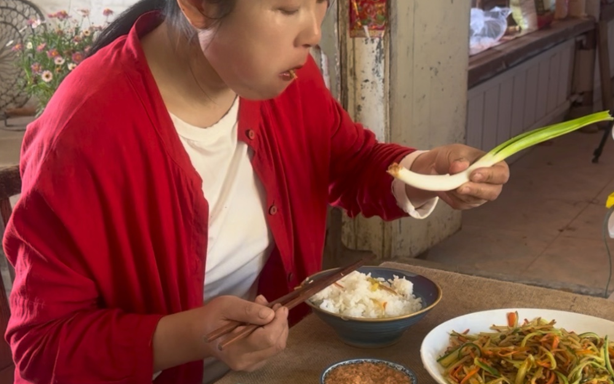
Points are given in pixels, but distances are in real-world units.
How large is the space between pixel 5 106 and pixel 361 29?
6.15ft

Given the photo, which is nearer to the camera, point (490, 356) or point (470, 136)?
point (490, 356)

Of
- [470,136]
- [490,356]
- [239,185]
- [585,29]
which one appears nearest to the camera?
[490,356]

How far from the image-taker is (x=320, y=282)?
122 centimetres

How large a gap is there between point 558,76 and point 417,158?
15.5 ft

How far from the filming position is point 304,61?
4.13 feet

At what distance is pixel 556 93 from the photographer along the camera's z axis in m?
5.92

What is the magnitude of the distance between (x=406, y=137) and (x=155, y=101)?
84.4 inches

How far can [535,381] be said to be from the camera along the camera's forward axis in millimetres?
1063

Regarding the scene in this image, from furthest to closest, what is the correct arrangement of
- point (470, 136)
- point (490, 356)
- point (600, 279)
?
point (470, 136) → point (600, 279) → point (490, 356)

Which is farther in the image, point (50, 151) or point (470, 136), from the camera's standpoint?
point (470, 136)

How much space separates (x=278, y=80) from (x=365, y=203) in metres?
0.50

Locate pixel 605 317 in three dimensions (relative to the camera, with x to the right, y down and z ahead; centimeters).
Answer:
(49, 21, 132)

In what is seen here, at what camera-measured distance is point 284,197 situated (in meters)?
1.56

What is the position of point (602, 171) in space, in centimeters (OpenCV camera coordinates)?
(189, -13, 514)

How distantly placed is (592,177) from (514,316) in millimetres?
4055

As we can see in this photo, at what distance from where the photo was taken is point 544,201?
4622 millimetres

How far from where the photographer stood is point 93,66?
131cm

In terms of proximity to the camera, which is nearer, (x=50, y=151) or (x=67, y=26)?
(x=50, y=151)

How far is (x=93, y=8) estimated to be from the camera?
11.5 ft

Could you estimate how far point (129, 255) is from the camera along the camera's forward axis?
1.28 meters

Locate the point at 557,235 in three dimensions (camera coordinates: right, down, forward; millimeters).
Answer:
(1288, 222, 4095)

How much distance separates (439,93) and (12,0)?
206cm
